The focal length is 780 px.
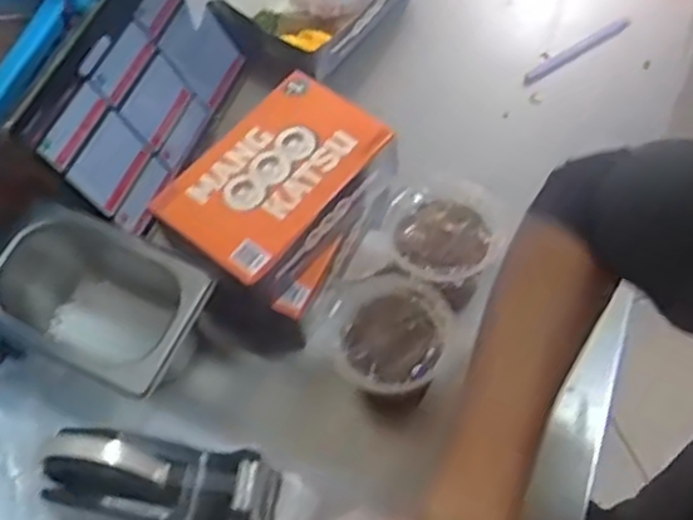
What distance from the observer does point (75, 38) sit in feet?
2.144

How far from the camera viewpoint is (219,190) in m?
0.603

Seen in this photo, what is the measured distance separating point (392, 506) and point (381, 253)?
0.722 ft

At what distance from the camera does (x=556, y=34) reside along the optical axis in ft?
2.789

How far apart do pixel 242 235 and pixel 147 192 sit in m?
0.181

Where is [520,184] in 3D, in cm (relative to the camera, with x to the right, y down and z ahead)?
(17.8, -7.8, 79.8)

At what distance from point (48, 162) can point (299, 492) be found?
1.078ft

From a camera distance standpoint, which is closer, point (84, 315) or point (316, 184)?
point (316, 184)

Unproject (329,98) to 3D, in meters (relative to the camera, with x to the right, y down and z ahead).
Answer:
(-0.014, -0.132, 0.640)

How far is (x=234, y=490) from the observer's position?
53.4cm

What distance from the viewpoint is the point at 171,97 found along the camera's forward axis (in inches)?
29.08

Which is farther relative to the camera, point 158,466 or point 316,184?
point 316,184

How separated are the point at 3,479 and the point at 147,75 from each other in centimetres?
36.0

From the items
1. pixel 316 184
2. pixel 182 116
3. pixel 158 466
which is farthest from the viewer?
pixel 182 116

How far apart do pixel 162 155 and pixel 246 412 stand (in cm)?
25.3

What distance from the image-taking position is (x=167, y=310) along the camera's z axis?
686 millimetres

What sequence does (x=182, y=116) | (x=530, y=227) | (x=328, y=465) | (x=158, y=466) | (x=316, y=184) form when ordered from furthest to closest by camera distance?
(x=182, y=116)
(x=328, y=465)
(x=316, y=184)
(x=158, y=466)
(x=530, y=227)

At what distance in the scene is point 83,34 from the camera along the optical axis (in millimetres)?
658

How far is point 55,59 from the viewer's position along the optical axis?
0.641m

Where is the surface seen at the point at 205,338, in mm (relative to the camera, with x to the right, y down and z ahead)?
(-124, 69, 694)

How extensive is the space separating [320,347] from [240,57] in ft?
1.004

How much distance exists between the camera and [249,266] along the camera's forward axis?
573 mm
